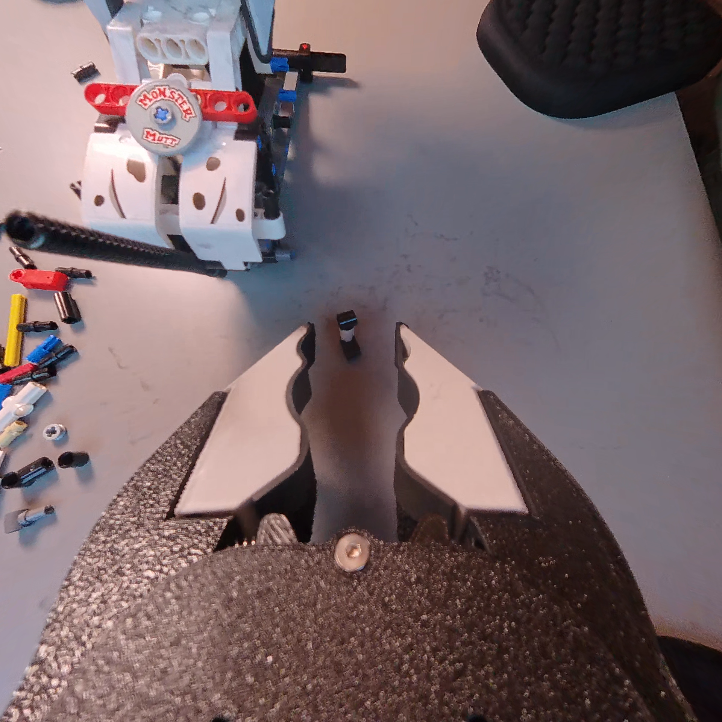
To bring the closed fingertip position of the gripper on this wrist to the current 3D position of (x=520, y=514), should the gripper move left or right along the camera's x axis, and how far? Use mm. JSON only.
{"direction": "right", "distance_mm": 33}

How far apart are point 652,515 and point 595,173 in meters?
0.213

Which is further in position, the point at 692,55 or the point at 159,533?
the point at 692,55

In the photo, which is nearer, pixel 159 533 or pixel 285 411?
pixel 159 533

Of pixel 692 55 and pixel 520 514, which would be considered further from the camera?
pixel 692 55

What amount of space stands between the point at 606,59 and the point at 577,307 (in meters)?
0.182

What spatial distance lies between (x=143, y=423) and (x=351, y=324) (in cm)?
11.4

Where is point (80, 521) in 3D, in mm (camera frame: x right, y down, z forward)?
(-127, 72, 137)

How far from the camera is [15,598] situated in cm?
12.8

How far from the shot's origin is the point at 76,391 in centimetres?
15.2

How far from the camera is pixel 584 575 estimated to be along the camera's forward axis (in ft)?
0.174

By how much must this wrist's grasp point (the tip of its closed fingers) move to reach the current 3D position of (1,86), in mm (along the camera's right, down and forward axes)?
(-239, -168, 49)

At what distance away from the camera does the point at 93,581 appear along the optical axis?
0.169 ft

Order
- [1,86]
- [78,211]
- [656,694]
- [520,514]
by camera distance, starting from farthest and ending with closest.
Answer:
[1,86], [78,211], [520,514], [656,694]

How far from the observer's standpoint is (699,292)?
185 millimetres

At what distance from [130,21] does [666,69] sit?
33.0cm

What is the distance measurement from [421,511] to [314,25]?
1.112ft

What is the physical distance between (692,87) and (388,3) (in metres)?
0.257

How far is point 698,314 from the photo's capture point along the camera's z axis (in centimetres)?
18.1

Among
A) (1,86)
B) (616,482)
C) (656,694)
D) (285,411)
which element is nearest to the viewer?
(656,694)

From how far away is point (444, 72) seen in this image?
0.227 meters

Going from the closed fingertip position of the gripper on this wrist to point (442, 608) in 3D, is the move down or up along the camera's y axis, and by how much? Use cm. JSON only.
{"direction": "down", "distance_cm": 5.2}

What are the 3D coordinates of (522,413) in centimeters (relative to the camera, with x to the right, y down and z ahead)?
(8.6, 2.8, 16.0)

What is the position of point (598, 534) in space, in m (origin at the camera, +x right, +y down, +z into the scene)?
(0.046, 0.034, 0.059)

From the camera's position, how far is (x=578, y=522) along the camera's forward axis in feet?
0.200

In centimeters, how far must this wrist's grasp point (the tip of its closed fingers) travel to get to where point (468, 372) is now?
6.4

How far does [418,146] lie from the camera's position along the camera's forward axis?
206mm
